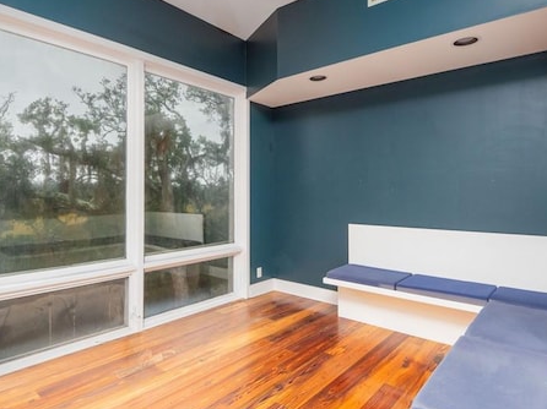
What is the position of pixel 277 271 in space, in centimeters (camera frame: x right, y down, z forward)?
(3, 84, 454)

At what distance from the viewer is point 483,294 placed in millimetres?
2729

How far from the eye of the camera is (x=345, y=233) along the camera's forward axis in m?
3.95

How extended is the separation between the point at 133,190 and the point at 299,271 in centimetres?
223

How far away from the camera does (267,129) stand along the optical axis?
4.46 metres

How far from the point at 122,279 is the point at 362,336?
84.4 inches

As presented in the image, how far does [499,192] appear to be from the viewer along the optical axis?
304 cm

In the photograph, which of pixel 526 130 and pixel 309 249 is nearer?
pixel 526 130

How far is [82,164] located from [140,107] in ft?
2.36

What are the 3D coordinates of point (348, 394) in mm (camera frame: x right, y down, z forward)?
(449, 1158, 2268)

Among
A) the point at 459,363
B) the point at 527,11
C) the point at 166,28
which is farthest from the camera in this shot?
the point at 166,28

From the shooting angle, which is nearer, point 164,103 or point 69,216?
point 69,216

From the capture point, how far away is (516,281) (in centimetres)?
293

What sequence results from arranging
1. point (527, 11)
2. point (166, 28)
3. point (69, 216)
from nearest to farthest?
point (527, 11)
point (69, 216)
point (166, 28)

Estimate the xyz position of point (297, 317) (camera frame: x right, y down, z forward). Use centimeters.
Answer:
(22, 111, 358)

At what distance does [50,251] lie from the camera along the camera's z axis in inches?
102

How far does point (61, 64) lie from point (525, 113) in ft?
12.2

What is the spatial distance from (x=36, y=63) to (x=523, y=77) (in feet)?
12.5

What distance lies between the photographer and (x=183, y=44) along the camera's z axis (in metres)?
3.34

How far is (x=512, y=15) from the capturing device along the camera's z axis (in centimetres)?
223

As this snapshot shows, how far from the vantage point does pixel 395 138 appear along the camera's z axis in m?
3.55

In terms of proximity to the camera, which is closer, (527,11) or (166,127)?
(527,11)

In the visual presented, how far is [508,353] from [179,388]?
71.9 inches
